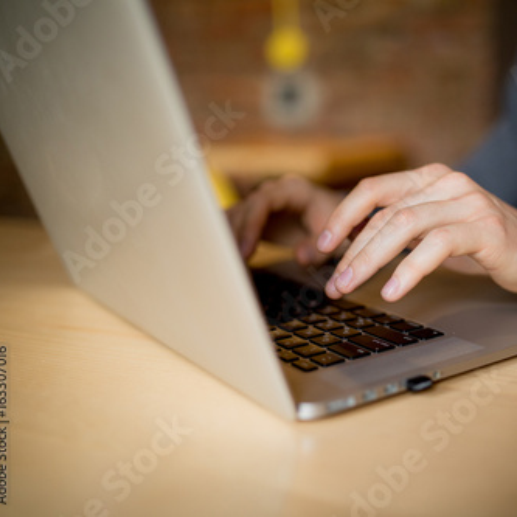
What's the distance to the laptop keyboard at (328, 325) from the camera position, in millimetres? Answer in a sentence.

The laptop keyboard at (328, 325) lies at roughly 740 millimetres from the camera.

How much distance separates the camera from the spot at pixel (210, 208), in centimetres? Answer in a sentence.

The camera is separated from the spot at pixel (210, 208) by 54.0 centimetres.

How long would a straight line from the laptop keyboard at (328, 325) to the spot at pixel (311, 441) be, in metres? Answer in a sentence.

In the real scene, the laptop keyboard at (328, 325) and the spot at pixel (311, 441) are separated by 0.155 metres, point to point.

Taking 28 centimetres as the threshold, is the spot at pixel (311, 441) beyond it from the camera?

yes

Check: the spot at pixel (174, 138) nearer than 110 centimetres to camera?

yes

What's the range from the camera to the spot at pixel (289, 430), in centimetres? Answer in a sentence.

Measured from the camera, the spot at pixel (289, 430) is 60.9 centimetres away.

